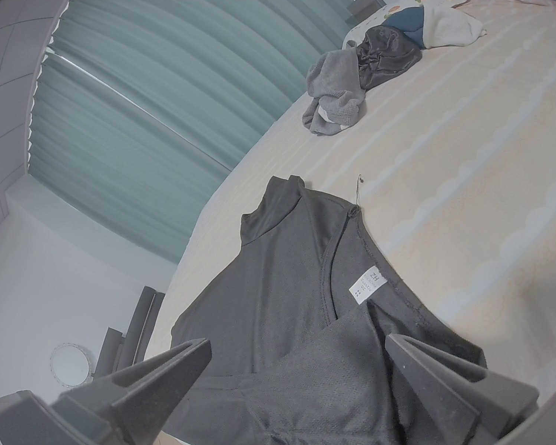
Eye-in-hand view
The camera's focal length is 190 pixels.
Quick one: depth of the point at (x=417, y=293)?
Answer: Approx. 11.4 cm
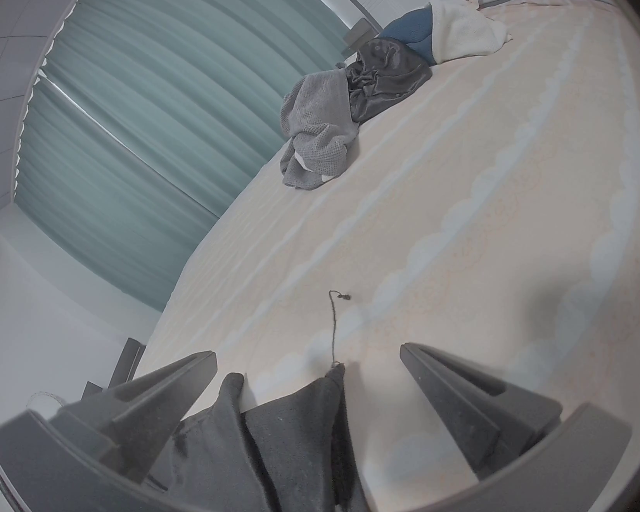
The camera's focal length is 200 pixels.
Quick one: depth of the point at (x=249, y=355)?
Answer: Approx. 16.4 cm
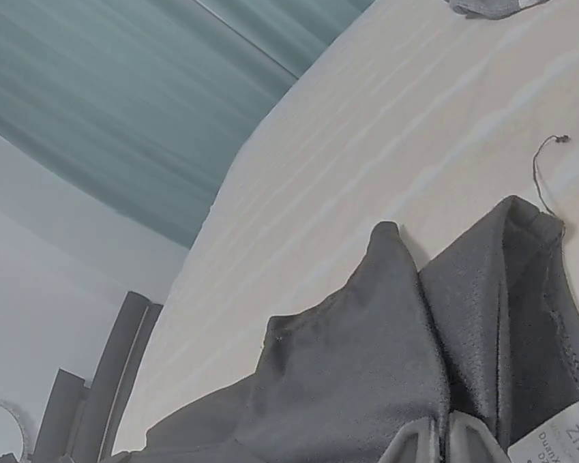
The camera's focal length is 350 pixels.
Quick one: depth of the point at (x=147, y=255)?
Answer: Approx. 263.8 cm
